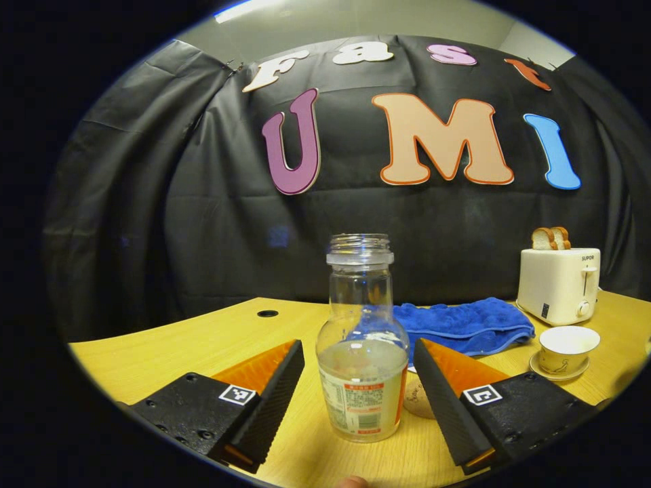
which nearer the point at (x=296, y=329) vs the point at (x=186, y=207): The point at (x=296, y=329)
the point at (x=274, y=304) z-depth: 0.612 m
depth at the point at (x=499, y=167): 0.379 m
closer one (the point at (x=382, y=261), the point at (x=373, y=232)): The point at (x=382, y=261)
